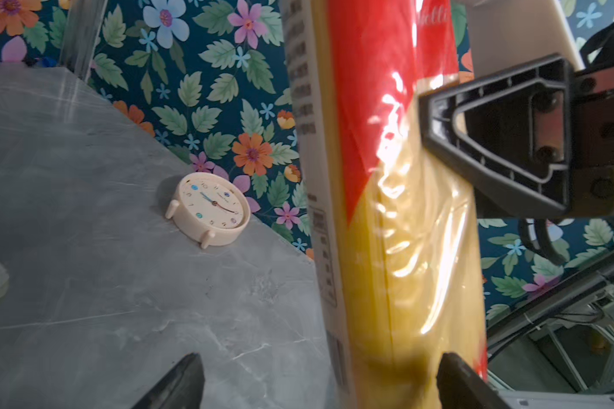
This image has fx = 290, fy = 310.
Fingertips: closer than 130 mm to the pack? Return a boolean.
Answer:
True
Fingertips: closer than 600 mm to the cream alarm clock? Return a boolean.
Answer:
True
